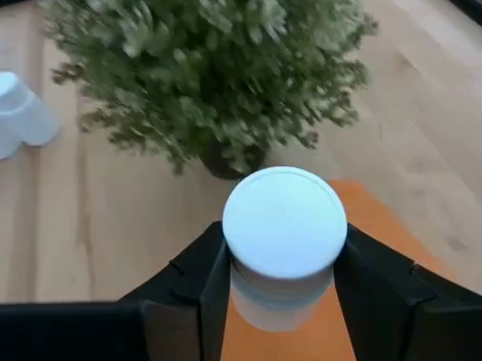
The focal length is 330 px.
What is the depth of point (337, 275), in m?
0.09
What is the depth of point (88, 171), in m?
0.33
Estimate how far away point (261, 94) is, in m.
0.17
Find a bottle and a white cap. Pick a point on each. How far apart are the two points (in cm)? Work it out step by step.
Bottle: pixel (18, 109), depth ≈ 32.0 cm
White cap: pixel (3, 90), depth ≈ 30.4 cm
Difference in the image plane ≈ 1.5 cm
Depth difference = 32.0 - 30.4 = 1.6 cm
Distance = √(difference in the image plane² + depth difference²) = √(1.5² + 1.6²) = 2.2 cm
